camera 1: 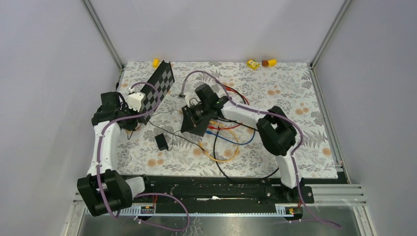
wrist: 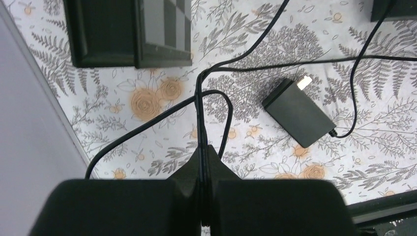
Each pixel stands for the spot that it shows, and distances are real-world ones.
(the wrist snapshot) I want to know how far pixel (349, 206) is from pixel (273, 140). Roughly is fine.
14 centimeters

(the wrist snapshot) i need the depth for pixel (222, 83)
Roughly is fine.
27 centimeters

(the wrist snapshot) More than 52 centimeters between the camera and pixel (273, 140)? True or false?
false

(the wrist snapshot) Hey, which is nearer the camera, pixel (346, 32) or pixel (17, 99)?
pixel (346, 32)

